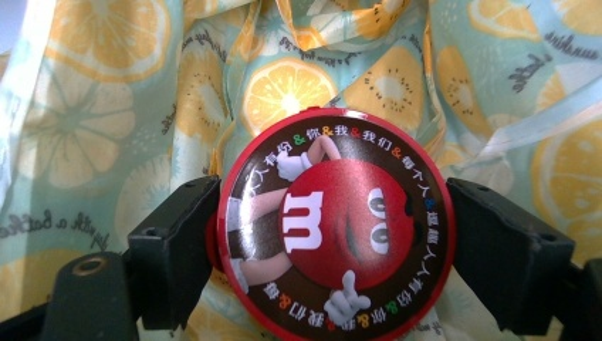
Along the camera's viewing axis, the surface at (579, 196) is 79 millimeters out.
The estimated distance from the surface at (579, 196) to the surface at (64, 168) is 146 millimeters.
Of the two, the surface at (352, 264) and the surface at (121, 87), the one nearest the camera is the surface at (352, 264).
The estimated depth of the surface at (412, 253) from the camera is 76 millimeters.
Of the surface at (64, 168) and the surface at (442, 70), the more distant from the viewpoint is the surface at (442, 70).
From the lens, the surface at (503, 250) is about 64 millimeters away.
The Euclidean distance from the surface at (121, 87) to the surface at (503, 250) measures 122 millimeters.
